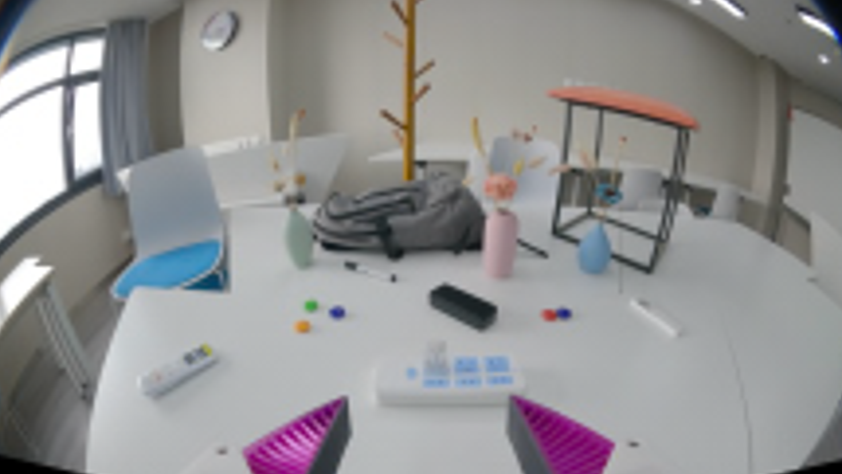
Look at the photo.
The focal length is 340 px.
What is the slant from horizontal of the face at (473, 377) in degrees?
2
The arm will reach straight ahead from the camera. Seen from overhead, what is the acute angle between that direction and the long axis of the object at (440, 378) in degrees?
88
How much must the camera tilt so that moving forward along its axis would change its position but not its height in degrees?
22
